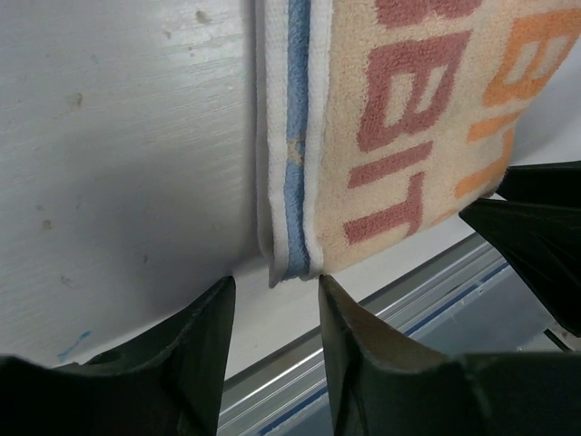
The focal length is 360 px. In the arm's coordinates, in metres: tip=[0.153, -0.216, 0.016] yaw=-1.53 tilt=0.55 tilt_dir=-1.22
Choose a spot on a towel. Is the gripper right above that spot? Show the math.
Towel: pixel (398, 99)
Where the gripper would land: (275, 277)
Gap right in the image ≈ 0.041 m
Gap up in the image ≈ 0.071 m
Image right, in the arm's axes = (cos(yaw), sin(yaw)) = (cos(-1.53), sin(-1.53)) = (0.041, -0.999)
Image up, in the arm's axes = (-sin(yaw), cos(yaw)) = (0.999, 0.041)
Move = gap right · image right + gap up · image up = 0.041 · (0.041, -0.999) + 0.071 · (0.999, 0.041) = (0.073, -0.038) m
Goal = tip + move = (0.153, -0.216) + (0.073, -0.038) = (0.226, -0.254) m
Distance to move = √(0.073² + (-0.038)²) = 0.082 m
Lined up (within 0.02 m)? 0.082 ≥ 0.02, so no
